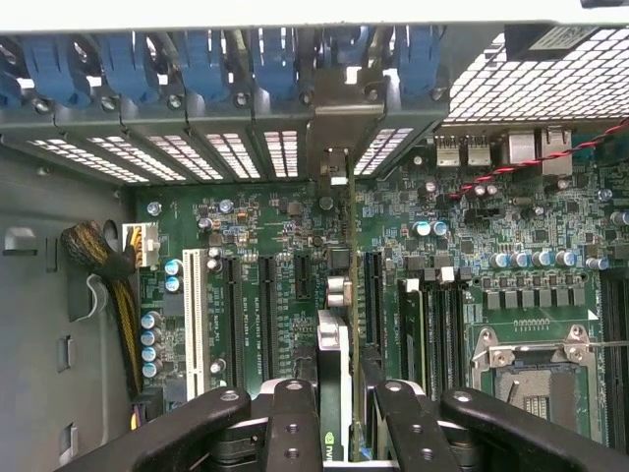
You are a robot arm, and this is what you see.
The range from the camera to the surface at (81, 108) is 116 mm.
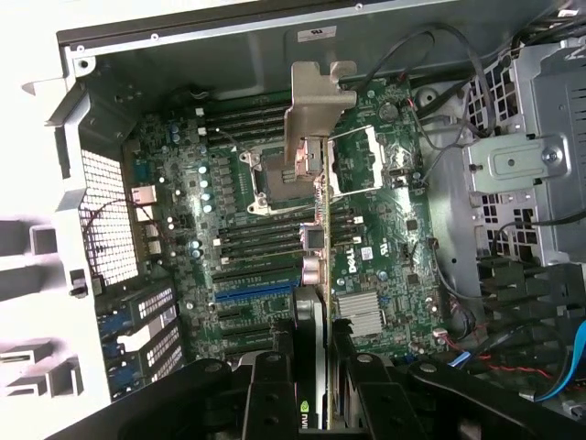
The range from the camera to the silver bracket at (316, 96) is 132 mm.
